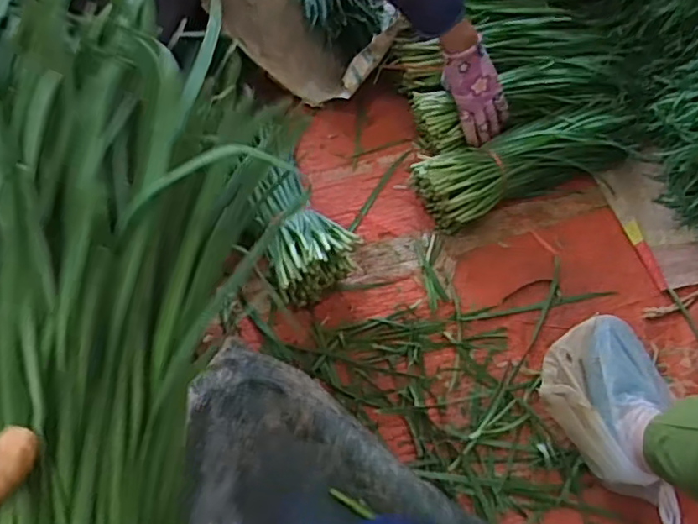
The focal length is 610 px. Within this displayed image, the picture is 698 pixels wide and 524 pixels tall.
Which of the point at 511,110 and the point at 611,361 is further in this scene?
the point at 511,110

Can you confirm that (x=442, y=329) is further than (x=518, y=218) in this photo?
No

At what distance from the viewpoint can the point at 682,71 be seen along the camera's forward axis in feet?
3.32

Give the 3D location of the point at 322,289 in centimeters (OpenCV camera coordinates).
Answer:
(-3.8, 4.0, 90.3)

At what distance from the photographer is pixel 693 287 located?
0.92 m

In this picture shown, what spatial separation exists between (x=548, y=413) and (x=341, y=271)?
0.36 meters

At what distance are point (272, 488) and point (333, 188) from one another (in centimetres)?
67.4

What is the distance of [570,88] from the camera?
106.4 cm

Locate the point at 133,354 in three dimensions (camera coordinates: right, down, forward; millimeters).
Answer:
(-104, 45, 301)

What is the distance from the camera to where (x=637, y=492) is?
767 millimetres

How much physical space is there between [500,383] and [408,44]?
613 mm

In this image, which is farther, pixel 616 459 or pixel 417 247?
pixel 417 247

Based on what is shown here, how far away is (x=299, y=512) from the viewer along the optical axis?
1.410 feet

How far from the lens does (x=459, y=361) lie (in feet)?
2.90

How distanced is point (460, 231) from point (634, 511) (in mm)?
473

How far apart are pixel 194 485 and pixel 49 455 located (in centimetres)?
17.6

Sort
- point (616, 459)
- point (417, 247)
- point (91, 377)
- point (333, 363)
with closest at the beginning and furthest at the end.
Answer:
point (91, 377) → point (616, 459) → point (333, 363) → point (417, 247)

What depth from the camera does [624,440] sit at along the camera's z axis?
749 mm

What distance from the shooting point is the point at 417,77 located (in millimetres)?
1089

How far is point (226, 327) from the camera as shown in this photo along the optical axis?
0.93 m

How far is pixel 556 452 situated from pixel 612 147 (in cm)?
51.5

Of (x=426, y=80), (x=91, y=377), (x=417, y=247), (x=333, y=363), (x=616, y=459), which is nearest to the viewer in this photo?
(x=91, y=377)

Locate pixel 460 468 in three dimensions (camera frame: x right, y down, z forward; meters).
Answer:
(0.150, 0.276, 0.802)
